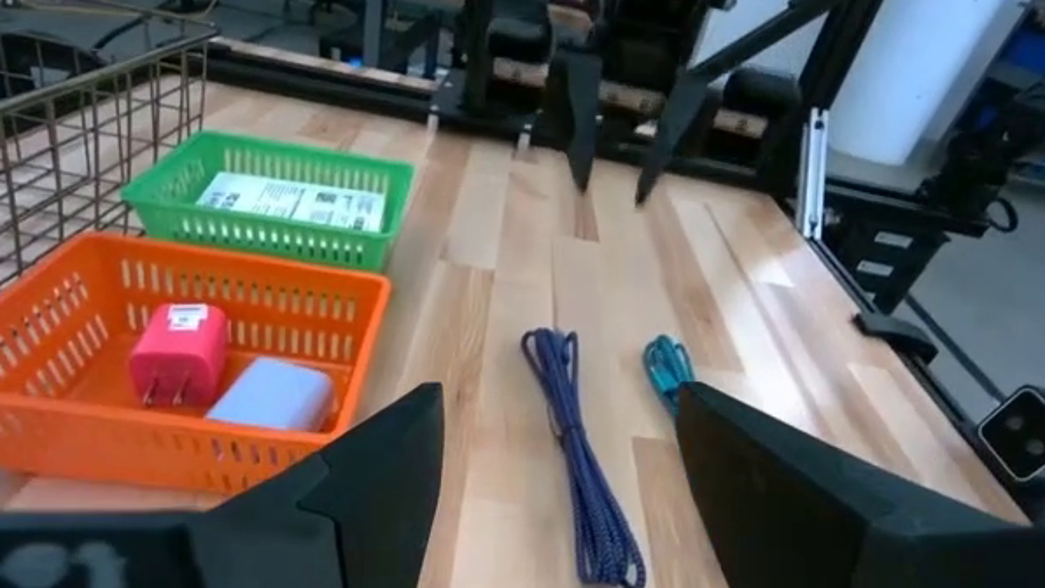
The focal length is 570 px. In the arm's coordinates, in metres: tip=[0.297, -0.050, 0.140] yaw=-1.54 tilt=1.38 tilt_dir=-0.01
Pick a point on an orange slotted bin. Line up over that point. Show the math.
Orange slotted bin: pixel (46, 403)
Going straight down, the gripper lands: below the image
Gap right in the image ≈ -0.157 m
Gap up in the image ≈ 0.065 m
Image right, in the arm's axes = (cos(yaw), sin(yaw)) = (cos(-1.54), sin(-1.54)) = (0.031, -1.000)
Image up, in the arm's axes = (-sin(yaw), cos(yaw)) = (1.000, 0.031)
Move = gap right × image right + gap up × image up = -0.157 × (0.031, -1.000) + 0.065 × (1.000, 0.031) = (0.060, 0.159) m
Target = tip + move = (0.297, -0.050) + (0.060, 0.159) = (0.357, 0.109) m
Distance to move = √(0.060² + 0.159²) = 0.170 m
Lined up before moving (within 0.02 m)? 0.170 ≥ 0.02, so no
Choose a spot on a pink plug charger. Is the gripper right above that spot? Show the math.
Pink plug charger: pixel (179, 356)
Going straight down, the gripper lands: below the image
Gap right in the image ≈ -0.141 m
Gap up in the image ≈ 0.119 m
Image right, in the arm's axes = (cos(yaw), sin(yaw)) = (cos(-1.54), sin(-1.54)) = (0.031, -1.000)
Image up, in the arm's axes = (-sin(yaw), cos(yaw)) = (1.000, 0.031)
Move = gap right × image right + gap up × image up = -0.141 × (0.031, -1.000) + 0.119 × (1.000, 0.031) = (0.115, 0.145) m
Target = tip + move = (0.297, -0.050) + (0.115, 0.145) = (0.412, 0.095) m
Distance to move = √(0.115² + 0.145²) = 0.185 m
Lined up (within 0.02 m)? 0.185 ≥ 0.02, so no
